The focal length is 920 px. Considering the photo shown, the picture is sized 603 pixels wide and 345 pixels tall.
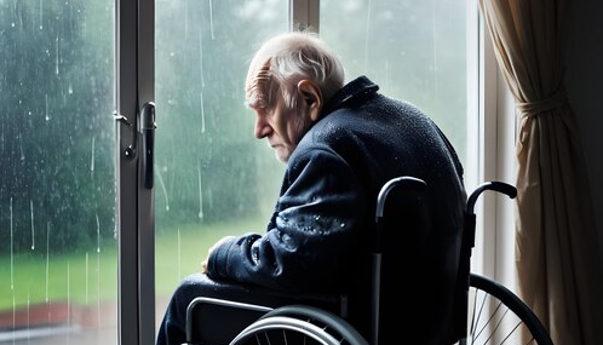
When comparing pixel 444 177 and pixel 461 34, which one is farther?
pixel 461 34

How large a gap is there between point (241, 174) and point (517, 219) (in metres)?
0.90

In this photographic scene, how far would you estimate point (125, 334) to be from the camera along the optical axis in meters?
2.81

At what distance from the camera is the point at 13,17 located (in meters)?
2.66

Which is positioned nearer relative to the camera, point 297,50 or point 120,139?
point 297,50

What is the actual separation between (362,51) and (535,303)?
996 millimetres

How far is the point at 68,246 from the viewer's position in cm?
277

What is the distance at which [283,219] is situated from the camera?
192cm

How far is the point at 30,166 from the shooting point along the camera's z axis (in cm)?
271

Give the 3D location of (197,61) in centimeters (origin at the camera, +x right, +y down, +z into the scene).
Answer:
(-32, -34, 285)

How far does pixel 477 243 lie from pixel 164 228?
3.52ft

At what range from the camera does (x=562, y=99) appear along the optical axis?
3002mm

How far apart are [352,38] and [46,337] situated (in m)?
1.34

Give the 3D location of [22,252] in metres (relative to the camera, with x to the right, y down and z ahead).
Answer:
(-0.81, 0.23, 2.72)

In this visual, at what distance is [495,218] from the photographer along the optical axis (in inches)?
125

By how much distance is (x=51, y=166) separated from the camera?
8.96 ft

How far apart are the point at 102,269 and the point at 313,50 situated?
1.06 meters

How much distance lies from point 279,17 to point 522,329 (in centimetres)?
129

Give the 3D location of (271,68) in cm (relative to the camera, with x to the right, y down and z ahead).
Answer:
(-7, -25, 219)

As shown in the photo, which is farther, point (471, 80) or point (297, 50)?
point (471, 80)

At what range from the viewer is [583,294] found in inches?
118
